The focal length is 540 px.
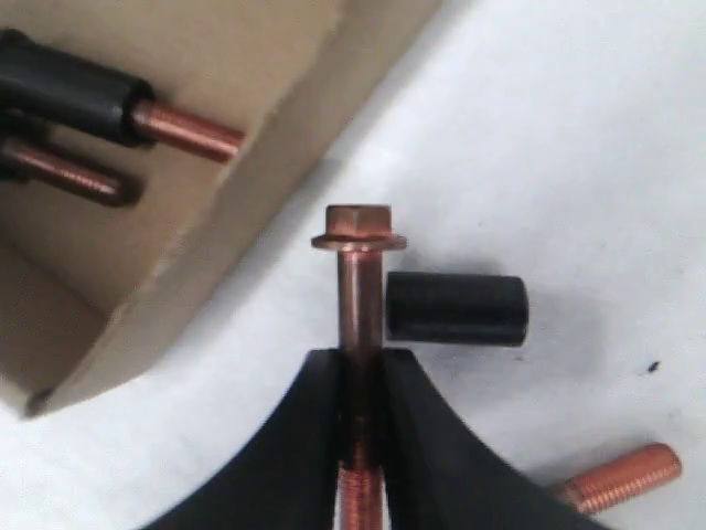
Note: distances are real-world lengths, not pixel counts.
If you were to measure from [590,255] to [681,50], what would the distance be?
2.37 inches

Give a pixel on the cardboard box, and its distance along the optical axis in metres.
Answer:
(210, 237), 0.118 metres

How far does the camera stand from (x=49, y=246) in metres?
0.149

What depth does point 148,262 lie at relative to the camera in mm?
149

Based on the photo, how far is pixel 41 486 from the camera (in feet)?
0.490

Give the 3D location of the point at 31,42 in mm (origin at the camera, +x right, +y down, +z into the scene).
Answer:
(-84, -52, 143)

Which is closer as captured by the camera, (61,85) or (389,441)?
(389,441)

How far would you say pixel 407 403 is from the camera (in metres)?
0.091

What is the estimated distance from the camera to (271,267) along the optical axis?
15.0 centimetres

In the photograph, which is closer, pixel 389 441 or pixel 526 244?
pixel 389 441

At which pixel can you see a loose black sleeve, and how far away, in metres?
(456,310), 0.130 metres

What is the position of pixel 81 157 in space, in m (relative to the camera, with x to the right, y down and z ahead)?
(-0.074, -0.023, 0.149)

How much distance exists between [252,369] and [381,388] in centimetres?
5.4

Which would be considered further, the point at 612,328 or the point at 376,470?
the point at 612,328

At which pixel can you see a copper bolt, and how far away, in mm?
(359, 266), 105 mm

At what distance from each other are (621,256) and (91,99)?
0.142m

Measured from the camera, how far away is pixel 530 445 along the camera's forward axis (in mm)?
147

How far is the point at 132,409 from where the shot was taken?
0.492 feet

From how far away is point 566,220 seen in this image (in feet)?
0.487

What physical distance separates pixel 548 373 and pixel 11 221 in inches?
5.96
